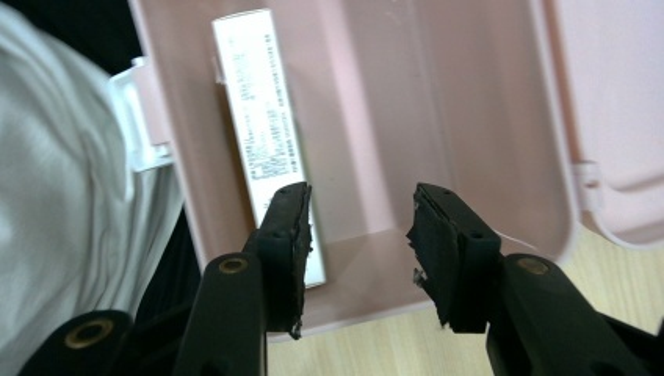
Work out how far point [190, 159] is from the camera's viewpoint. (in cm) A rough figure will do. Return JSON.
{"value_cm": 15}
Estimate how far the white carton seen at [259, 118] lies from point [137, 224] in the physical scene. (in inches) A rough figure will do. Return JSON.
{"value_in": 8}
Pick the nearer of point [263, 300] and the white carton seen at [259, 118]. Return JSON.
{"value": "point [263, 300]"}
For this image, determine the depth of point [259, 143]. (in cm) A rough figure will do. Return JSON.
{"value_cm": 17}
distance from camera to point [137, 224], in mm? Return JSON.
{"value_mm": 306}
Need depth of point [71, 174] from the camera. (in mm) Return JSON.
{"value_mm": 256}
